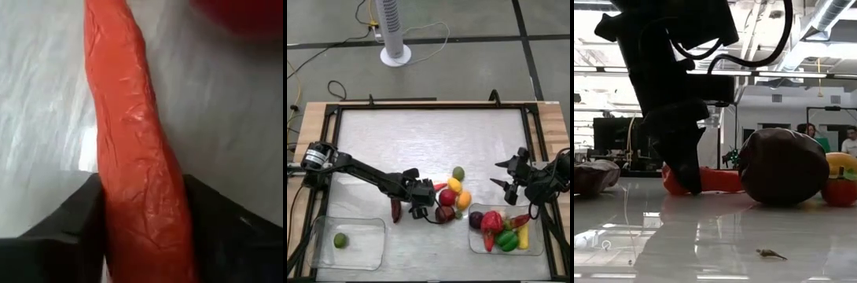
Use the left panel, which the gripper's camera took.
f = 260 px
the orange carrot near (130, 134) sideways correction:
left by 0.7 centimeters
